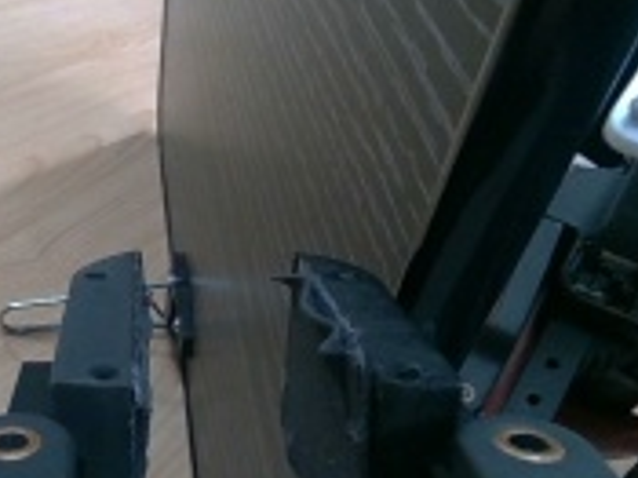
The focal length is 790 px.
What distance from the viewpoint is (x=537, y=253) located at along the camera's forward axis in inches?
8.05

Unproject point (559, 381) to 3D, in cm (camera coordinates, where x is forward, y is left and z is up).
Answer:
(19.2, -5.3, -3.3)

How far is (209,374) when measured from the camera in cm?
25.0

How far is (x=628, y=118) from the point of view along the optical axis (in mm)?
158

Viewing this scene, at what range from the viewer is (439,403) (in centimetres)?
7.9

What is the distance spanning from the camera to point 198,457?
0.874 ft

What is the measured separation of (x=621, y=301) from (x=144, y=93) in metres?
0.32

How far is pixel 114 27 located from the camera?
48.4 centimetres

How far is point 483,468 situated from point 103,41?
0.44 metres

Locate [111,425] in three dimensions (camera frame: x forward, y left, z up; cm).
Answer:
(7.7, 2.1, -1.9)

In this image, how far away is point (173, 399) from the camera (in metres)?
0.30

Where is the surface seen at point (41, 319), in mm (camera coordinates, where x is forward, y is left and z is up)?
(292, 106, -30)

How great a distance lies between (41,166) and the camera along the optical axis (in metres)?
0.36

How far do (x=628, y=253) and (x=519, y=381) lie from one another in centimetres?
3.6

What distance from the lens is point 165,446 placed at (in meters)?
0.28

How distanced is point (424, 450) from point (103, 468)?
0.105 ft

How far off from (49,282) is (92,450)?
0.810 feet
